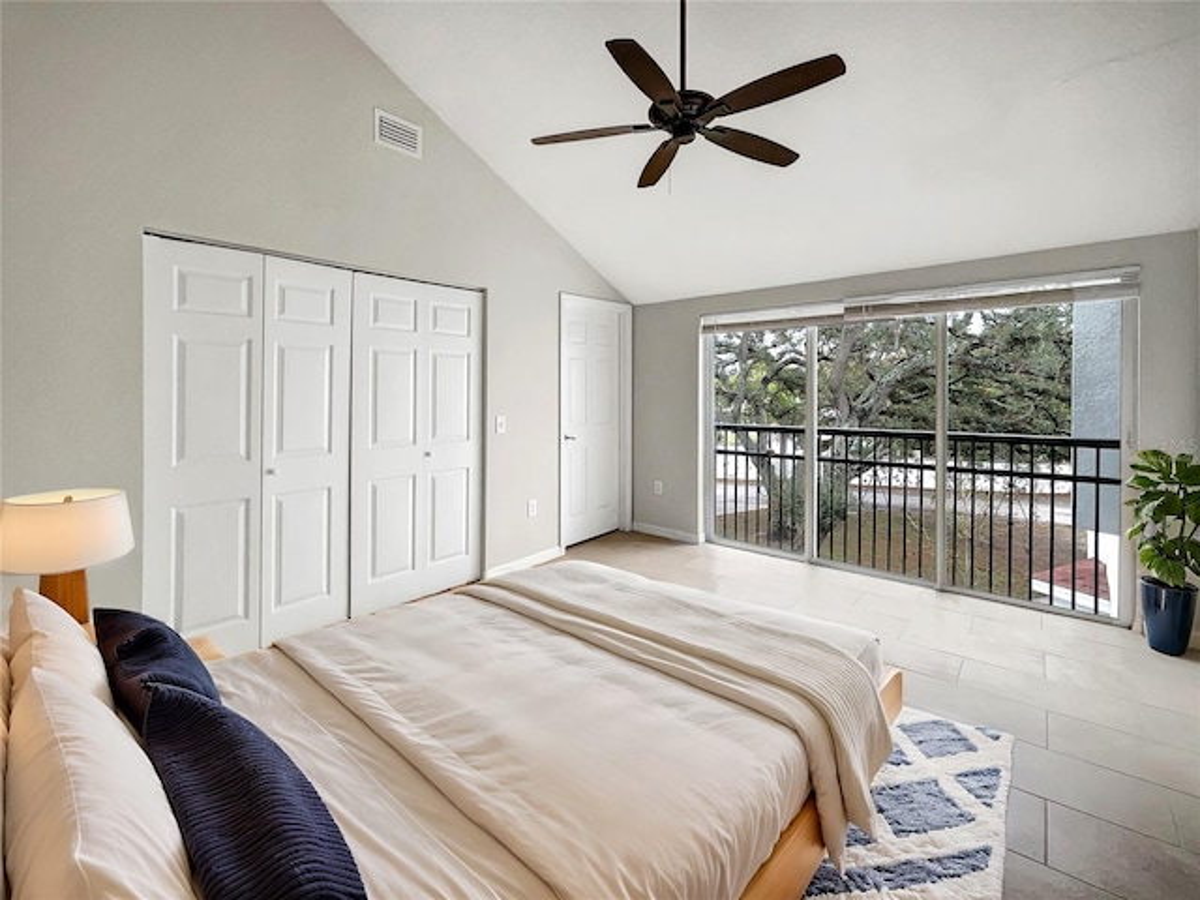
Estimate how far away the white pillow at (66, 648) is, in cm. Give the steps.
Opposite edges: (15, 589), (15, 695)
True size ≈ 22.2 cm
Apparent size = 695 - 589 = 106 px
Focal length ≈ 590 px
Distance from the camera = focal length × true size / apparent size = 590 × 22.2 / 106 = 123.6 cm
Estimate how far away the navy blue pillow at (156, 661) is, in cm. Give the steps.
Opposite edges: (95, 608), (141, 731)
True size ≈ 28.3 cm
Apparent size = √((141 - 95)² + (731 - 608)²) = 131 px
Distance from the camera = focal length × true size / apparent size = 590 × 28.3 / 131 = 127.5 cm
